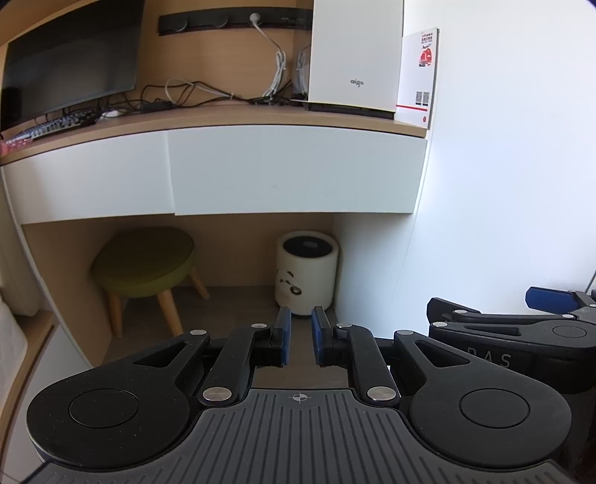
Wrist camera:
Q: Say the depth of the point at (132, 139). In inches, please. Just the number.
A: 16.5
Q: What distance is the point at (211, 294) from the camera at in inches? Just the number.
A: 54.0
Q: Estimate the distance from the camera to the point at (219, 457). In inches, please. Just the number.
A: 1.6
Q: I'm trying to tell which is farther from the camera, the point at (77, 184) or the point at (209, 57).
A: point at (209, 57)
